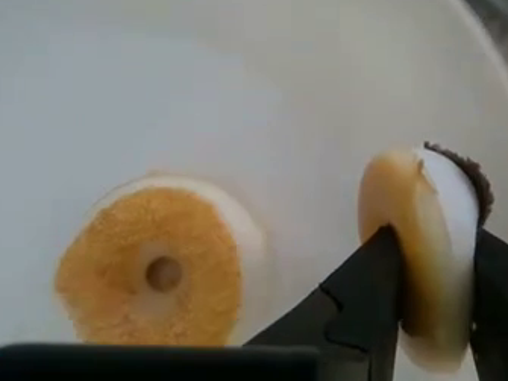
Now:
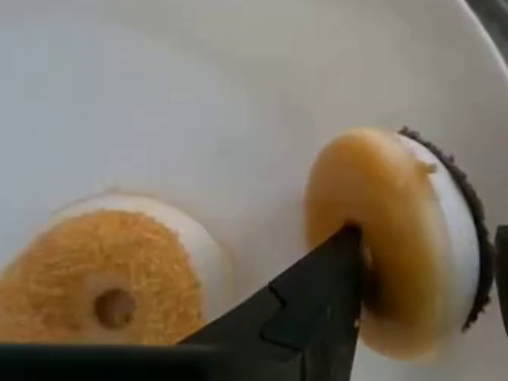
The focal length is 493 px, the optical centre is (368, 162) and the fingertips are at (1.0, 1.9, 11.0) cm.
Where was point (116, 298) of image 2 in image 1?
[163, 264]
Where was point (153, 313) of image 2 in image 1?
[200, 273]
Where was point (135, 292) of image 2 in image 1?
[182, 257]
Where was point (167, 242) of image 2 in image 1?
[208, 213]
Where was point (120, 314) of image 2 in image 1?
[167, 279]
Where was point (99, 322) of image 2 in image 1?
[150, 286]
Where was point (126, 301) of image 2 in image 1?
[172, 267]
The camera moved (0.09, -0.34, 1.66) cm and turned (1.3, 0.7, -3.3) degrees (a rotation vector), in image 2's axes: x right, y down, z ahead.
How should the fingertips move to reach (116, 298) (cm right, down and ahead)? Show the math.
Match in image 1: (163, 264)
Lens distortion: small
Without the rotation = (163, 264) rotated by (-1.3, -0.7, 3.3) degrees = (149, 264)
Disparity in y = 264 - 298 = -34 px
Pixels from centre = 264 - 162 = 102 px
Depth = (focal length * move down - pixels from centre * move ahead) / disparity = (493 * (-0.34) - 102 * 1.66) / (-34) = (-167.62 - 169.32) / (-34) = -336.94 / (-34) = 9.9 cm
Right of the camera = (x - centre x) * depth / focal length = (116 - 368) * 9.9 / 493 = -5.1 cm
Down from the camera = (y - centre y) * depth / focal length = (298 - 162) * 9.9 / 493 = 2.7 cm
Offset = (right, down, depth) - fingertips = (-5.1, 2.7, 9.9) - (1.0, 1.9, 11.0) = (-6.1, 0.8, -1.1) cm
Between the fingers? no
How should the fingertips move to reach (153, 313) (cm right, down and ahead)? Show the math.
Match in image 1: (200, 273)
Lens distortion: small
Without the rotation = (200, 273) rotated by (-1.3, -0.7, 3.3) degrees = (186, 275)
Disparity in y = 275 - 313 = -38 px
Pixels from centre = 275 - 162 = 113 px
Depth = (focal length * move down - pixels from centre * move ahead) / disparity = (493 * (-0.34) - 113 * 1.66) / (-38) = (-167.62 - 187.58) / (-38) = -355.2 / (-38) = 9.3 cm
Right of the camera = (x - centre x) * depth / focal length = (153 - 368) * 9.3 / 493 = -4.1 cm
Down from the camera = (y - centre y) * depth / focal length = (313 - 162) * 9.3 / 493 = 2.8 cm
Offset = (right, down, depth) - fingertips = (-4.1, 2.8, 9.3) - (1.0, 1.9, 11.0) = (-5.1, 0.9, -1.7) cm
Between the fingers? no
